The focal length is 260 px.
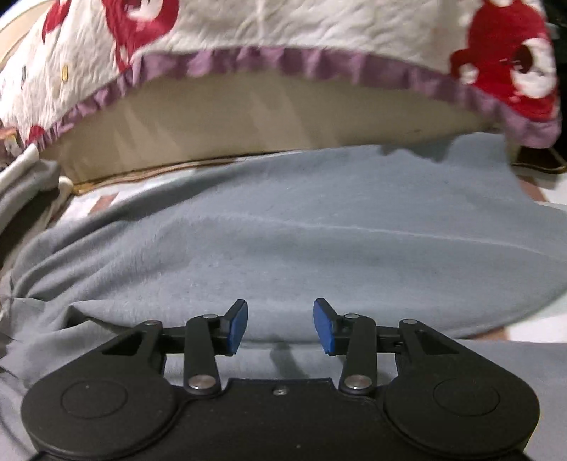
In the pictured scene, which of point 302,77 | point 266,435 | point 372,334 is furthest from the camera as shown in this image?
point 302,77

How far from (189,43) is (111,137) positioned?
0.983ft

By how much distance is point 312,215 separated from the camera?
1.006 feet

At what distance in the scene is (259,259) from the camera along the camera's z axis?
0.275 meters

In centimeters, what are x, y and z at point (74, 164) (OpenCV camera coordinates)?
(-54.8, -20.9, 53.4)

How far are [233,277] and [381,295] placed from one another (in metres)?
0.146

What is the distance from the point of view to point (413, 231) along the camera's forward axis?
0.257 meters

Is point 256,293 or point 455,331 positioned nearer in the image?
point 455,331

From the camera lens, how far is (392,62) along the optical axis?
0.243 metres

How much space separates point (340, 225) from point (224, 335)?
0.221 meters

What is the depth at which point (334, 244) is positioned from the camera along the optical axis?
0.875ft

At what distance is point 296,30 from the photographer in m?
0.257

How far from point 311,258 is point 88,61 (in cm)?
54.1

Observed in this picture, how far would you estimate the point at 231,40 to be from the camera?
0.939ft

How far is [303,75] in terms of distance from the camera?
0.300 metres

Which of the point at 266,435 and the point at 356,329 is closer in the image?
the point at 266,435

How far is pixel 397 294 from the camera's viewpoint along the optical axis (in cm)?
21.6

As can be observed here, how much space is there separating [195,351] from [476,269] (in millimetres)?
265

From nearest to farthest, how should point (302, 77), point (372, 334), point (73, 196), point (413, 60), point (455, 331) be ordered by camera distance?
1. point (372, 334)
2. point (455, 331)
3. point (413, 60)
4. point (302, 77)
5. point (73, 196)

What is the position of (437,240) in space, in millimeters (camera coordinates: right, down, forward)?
(167, -1, 236)

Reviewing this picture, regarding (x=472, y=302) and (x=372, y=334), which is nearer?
(x=372, y=334)

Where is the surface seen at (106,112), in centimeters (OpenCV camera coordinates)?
(-35.4, -26.7, 41.3)

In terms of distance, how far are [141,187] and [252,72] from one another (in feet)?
0.972
